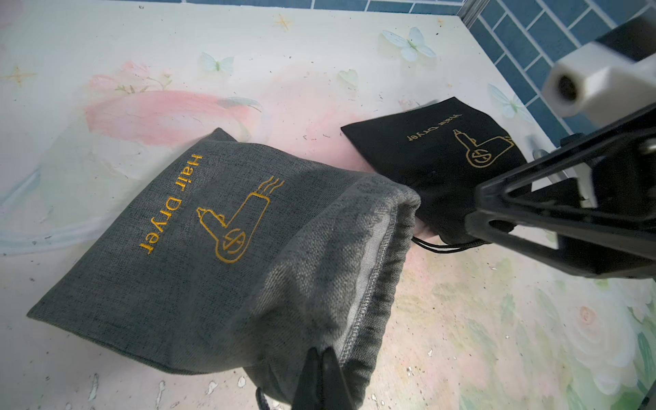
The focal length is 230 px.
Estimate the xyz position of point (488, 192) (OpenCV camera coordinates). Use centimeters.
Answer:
(10.4, -1.6, 14.1)

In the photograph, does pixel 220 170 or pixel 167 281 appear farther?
pixel 220 170

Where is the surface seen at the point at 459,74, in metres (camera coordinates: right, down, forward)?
(0.277, -0.270, 0.457)

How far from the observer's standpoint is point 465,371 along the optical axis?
0.251 metres

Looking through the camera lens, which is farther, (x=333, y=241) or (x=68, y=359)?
(x=68, y=359)

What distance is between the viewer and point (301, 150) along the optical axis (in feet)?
0.956

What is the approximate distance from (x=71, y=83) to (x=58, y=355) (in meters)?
0.253

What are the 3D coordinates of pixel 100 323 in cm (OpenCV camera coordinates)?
(-16.4, 7.2, 17.0)

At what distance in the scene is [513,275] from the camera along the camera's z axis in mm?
315

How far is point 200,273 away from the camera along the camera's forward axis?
17.3cm

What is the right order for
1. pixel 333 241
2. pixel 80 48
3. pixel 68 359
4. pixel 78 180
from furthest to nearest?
pixel 80 48, pixel 78 180, pixel 68 359, pixel 333 241

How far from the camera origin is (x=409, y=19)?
18.82 inches

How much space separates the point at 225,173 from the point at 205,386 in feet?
0.558

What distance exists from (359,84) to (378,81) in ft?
0.128

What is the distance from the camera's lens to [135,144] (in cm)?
24.0

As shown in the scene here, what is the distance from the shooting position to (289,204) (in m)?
0.184

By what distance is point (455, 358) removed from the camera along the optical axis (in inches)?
9.92

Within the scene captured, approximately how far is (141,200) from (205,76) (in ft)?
0.579

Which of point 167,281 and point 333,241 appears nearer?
point 333,241

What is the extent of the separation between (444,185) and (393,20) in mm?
404

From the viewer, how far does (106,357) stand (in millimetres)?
179

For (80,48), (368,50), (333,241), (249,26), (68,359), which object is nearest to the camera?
(333,241)

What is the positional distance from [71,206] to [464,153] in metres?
0.392
